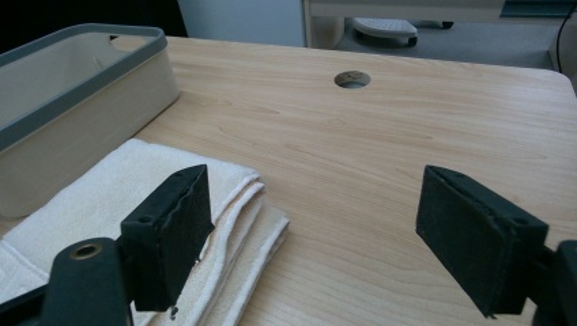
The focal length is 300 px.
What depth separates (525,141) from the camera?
0.285 meters

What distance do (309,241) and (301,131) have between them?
142mm

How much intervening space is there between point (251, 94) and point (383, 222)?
0.834ft

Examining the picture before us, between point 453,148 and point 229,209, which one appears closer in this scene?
point 229,209

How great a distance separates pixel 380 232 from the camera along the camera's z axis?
23.0 centimetres

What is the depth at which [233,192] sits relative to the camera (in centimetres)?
20.2

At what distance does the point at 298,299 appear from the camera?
201 millimetres

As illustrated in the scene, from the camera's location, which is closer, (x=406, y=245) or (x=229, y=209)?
(x=229, y=209)

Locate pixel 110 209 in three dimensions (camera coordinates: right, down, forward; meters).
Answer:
(-0.125, 0.033, 0.208)

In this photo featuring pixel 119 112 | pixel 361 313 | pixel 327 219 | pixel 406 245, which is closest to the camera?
pixel 361 313

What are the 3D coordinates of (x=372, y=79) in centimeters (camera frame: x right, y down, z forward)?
(11.4, -11.3, 40.1)

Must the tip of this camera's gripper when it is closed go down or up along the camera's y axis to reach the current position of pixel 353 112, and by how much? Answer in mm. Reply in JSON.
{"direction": "up", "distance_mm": 67}

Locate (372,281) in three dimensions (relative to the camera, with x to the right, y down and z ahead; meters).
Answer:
(0.058, 0.083, 0.204)

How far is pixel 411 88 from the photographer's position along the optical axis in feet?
1.225

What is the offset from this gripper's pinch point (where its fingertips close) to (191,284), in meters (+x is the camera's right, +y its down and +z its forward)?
(-0.067, 0.067, 0.064)

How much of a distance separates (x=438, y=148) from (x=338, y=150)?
0.322 ft

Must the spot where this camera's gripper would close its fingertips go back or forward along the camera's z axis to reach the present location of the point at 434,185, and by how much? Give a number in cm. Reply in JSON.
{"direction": "back", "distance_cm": 2.6}

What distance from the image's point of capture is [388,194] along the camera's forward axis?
25.6cm

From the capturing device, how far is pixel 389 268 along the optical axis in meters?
0.209

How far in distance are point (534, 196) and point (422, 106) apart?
0.481 feet

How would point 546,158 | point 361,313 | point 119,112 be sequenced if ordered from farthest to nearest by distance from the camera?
1. point 119,112
2. point 546,158
3. point 361,313

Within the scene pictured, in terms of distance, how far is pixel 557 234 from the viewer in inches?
8.42

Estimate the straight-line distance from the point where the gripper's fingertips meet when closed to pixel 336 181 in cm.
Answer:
16.6

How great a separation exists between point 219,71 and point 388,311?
1.347 feet

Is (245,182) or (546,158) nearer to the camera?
(245,182)

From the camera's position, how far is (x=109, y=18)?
1.278 metres

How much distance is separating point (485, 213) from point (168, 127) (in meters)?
0.366
